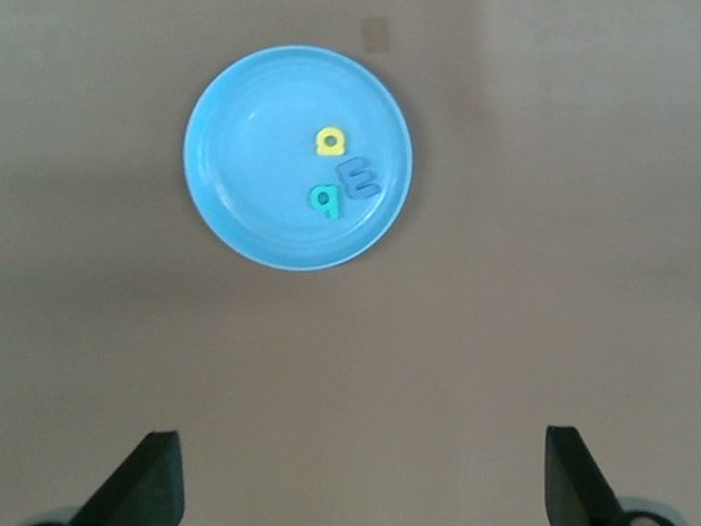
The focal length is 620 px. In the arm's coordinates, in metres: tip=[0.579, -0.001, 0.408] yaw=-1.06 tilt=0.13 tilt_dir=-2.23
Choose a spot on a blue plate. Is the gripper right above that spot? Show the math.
Blue plate: at (296, 154)
Going straight down, the gripper lands at: (371, 185)
Offset right in the image ≈ -0.066 m
Offset up in the image ≈ 0.030 m
Image right, in the arm's axes = (cos(yaw), sin(yaw)) = (cos(-1.06), sin(-1.06)) = (0.489, -0.872)
Image up, in the arm's axes = (-sin(yaw), cos(yaw)) = (0.872, 0.489)
Move = offset right * image right + offset up * image up = -0.066 * (0.489, -0.872) + 0.030 * (0.872, 0.489) = (-0.006, 0.072) m
Target = tip + move = (0.579, -0.001) + (-0.006, 0.072) = (0.573, 0.071) m
Distance to move = sqrt((-0.006)^2 + 0.072^2) = 0.072 m
Lined up (within 0.02 m)? 0.072 >= 0.02, so no
